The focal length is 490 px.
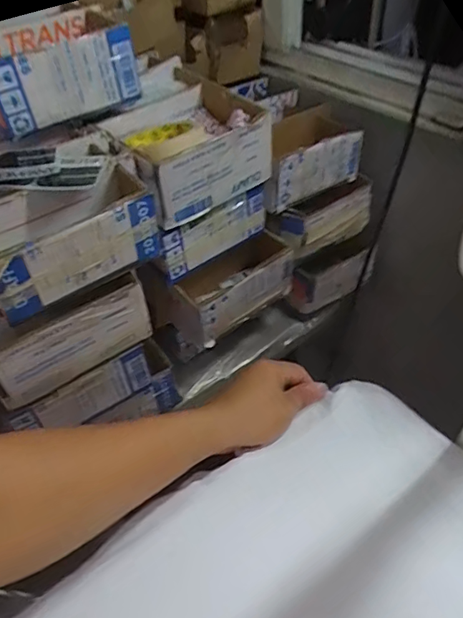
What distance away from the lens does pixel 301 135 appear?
71.5 cm

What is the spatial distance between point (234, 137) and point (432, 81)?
0.774ft

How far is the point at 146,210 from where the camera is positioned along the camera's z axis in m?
0.425

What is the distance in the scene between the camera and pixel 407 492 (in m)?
0.402

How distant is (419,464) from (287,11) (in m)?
0.650

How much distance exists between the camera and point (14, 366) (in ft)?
1.368

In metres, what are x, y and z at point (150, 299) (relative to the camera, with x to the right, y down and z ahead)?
(-0.096, -0.011, 0.576)

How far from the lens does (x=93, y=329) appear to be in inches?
17.68

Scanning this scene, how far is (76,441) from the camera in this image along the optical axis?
345mm

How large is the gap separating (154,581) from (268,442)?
0.487 ft

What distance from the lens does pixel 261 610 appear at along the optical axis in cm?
34.9

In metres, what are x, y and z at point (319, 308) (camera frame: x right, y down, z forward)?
(0.134, 0.000, 0.744)

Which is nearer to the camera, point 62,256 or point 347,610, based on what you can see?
point 347,610

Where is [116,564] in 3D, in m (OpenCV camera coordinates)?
(-0.089, 0.198, 0.380)

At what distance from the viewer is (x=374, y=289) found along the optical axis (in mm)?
726

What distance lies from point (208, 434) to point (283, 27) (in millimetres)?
628

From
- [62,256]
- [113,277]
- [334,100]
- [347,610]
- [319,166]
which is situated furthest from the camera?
[334,100]

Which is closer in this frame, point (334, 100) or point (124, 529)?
point (124, 529)

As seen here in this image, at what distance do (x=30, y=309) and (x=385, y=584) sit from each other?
346 mm

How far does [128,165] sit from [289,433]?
0.293 metres

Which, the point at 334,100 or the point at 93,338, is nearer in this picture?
the point at 93,338

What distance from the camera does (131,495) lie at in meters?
0.368

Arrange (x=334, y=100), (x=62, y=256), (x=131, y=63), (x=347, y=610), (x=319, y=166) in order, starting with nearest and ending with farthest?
1. (x=347, y=610)
2. (x=62, y=256)
3. (x=131, y=63)
4. (x=319, y=166)
5. (x=334, y=100)
